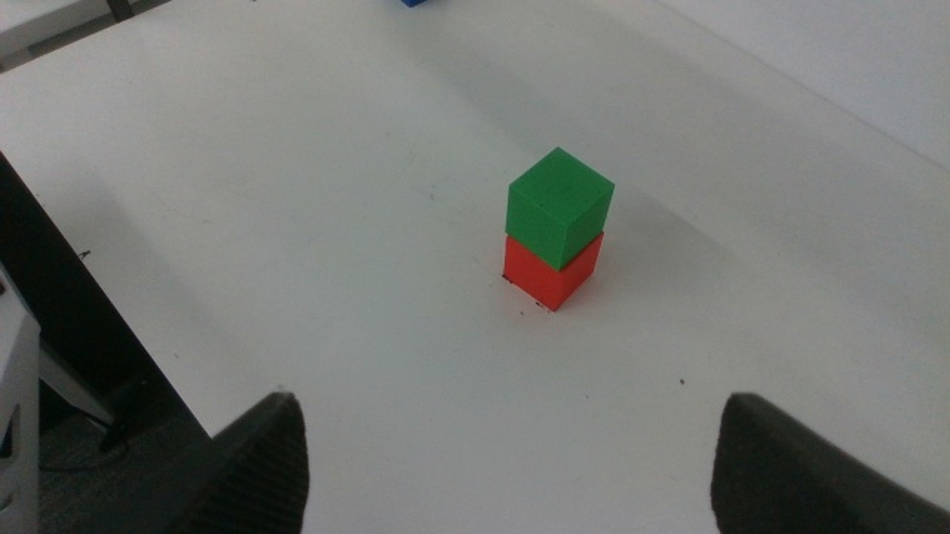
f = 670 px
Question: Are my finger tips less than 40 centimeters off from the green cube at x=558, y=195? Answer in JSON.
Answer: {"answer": true}

